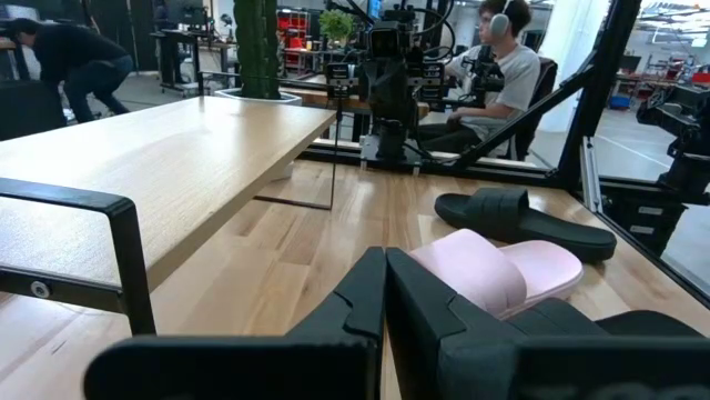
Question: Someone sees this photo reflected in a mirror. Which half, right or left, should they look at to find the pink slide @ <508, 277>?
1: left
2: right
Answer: 1: left

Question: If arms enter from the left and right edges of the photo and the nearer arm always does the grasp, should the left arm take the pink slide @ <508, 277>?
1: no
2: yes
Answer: 1: no

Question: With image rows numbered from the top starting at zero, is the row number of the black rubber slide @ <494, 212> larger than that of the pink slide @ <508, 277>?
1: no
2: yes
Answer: 1: no

